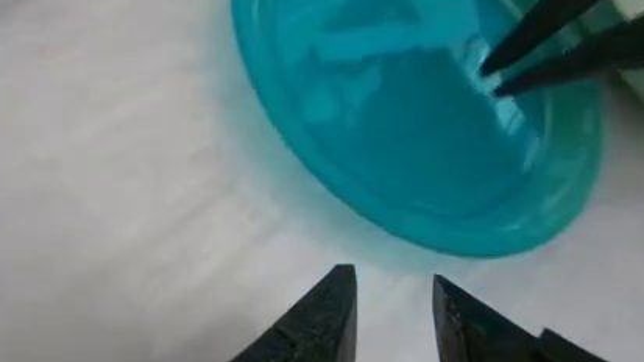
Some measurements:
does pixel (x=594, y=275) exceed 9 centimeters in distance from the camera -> Yes
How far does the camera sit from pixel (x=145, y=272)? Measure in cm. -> 12.8
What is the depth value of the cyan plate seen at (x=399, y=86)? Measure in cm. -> 18.2
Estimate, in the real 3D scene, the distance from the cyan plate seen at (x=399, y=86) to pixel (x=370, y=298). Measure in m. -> 0.077
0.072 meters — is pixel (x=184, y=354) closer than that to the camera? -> No
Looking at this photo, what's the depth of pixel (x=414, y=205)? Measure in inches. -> 6.6
